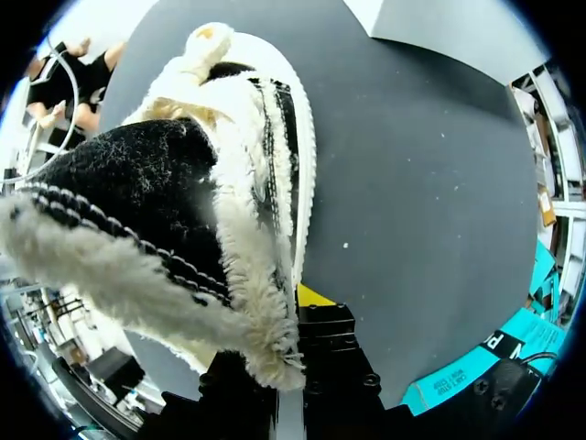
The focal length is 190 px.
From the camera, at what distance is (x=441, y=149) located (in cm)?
12.1

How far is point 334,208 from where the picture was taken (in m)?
0.13

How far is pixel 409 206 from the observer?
12.7 cm

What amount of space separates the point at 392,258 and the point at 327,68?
161 millimetres

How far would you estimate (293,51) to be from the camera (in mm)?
125

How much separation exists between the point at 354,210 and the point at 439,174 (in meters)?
0.08

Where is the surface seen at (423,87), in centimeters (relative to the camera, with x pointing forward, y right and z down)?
(11.8, 12.1, -12.1)

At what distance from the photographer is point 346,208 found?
130 mm

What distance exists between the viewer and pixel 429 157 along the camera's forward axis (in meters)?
0.12

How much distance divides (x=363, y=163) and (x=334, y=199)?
3.3 centimetres

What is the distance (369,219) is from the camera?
12.9 centimetres

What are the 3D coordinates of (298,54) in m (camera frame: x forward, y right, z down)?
(0.125, 0.005, -0.142)

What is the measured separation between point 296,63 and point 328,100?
0.05 m

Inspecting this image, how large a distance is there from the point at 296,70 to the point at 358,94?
2.16 inches

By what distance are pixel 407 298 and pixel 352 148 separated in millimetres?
127

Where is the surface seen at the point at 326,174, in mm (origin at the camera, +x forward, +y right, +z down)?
(130, 23, -30)

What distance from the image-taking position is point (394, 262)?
130 millimetres

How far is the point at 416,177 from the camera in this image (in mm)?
125
